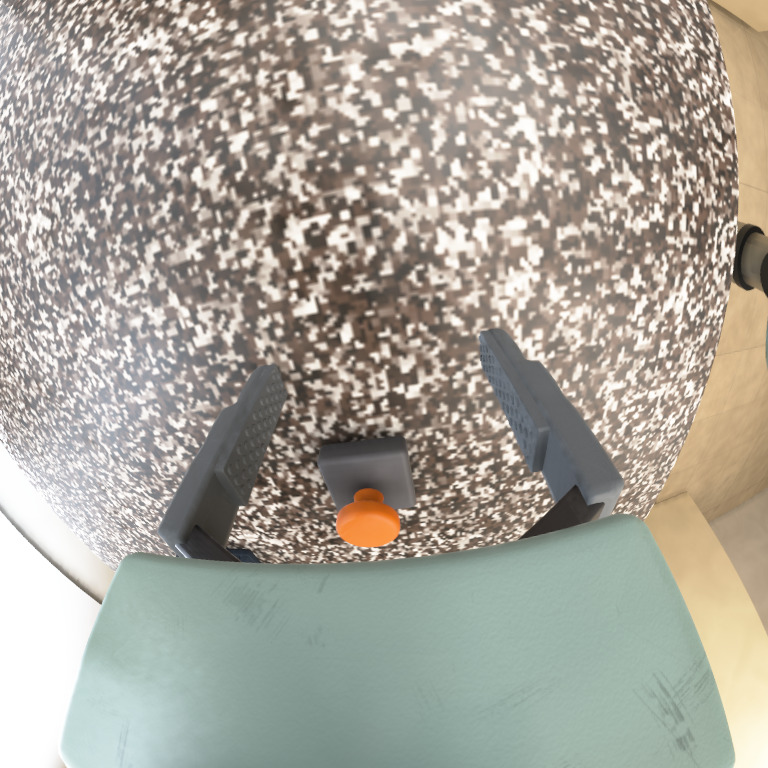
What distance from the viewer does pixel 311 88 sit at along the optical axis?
0.11 metres

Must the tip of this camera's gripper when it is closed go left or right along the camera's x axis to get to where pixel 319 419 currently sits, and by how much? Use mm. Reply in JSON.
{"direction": "left", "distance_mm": 36}

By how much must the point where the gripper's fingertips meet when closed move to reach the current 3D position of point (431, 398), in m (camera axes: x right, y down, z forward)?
(0.029, 0.016, 0.058)

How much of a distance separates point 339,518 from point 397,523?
0.104ft

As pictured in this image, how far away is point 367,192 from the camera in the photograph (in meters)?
0.14

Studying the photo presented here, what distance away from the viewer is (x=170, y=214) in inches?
5.26

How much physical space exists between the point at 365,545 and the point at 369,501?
0.03 m

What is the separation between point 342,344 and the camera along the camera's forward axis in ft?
0.57

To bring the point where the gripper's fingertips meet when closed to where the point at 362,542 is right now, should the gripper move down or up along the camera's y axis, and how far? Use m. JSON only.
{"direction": "down", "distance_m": 0.099}

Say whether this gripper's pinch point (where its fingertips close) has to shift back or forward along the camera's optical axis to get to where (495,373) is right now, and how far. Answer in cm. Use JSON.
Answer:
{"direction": "back", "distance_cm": 2.5}

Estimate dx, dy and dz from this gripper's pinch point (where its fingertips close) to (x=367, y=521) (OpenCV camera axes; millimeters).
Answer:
(-7, 81, 36)

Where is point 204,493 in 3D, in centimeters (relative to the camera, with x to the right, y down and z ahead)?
(-4.6, 2.8, 7.7)

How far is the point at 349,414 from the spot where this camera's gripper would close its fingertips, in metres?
0.07

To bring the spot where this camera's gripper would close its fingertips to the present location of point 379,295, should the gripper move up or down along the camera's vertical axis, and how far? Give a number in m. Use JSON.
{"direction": "up", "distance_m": 0.034}

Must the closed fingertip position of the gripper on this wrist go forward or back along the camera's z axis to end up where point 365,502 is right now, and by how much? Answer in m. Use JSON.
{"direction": "forward", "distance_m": 0.040}

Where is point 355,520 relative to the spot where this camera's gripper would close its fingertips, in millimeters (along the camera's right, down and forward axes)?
(-13, 80, 35)

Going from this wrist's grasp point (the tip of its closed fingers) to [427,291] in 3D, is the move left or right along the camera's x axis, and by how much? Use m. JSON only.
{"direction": "right", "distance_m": 0.023}

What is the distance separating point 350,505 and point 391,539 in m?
0.03

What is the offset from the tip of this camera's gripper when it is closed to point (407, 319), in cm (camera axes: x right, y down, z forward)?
(1.4, -2.4, 3.3)

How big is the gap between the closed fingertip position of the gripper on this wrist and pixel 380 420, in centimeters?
7.2
